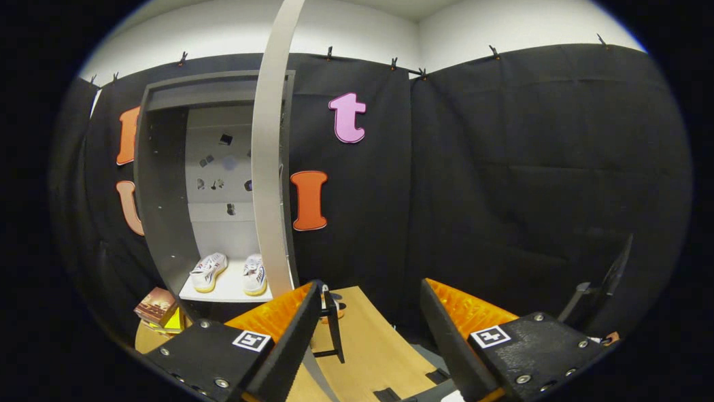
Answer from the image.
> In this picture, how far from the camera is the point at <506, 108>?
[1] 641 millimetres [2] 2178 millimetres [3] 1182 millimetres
1
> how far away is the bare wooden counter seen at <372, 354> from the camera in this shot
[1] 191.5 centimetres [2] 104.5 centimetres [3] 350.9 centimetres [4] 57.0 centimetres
4
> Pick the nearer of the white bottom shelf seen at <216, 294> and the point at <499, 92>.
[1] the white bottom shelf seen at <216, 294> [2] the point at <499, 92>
1
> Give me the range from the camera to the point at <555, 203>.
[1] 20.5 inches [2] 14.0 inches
1
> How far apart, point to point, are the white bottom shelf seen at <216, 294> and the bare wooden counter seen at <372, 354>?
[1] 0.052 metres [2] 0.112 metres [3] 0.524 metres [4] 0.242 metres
3
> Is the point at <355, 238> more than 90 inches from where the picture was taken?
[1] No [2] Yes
1
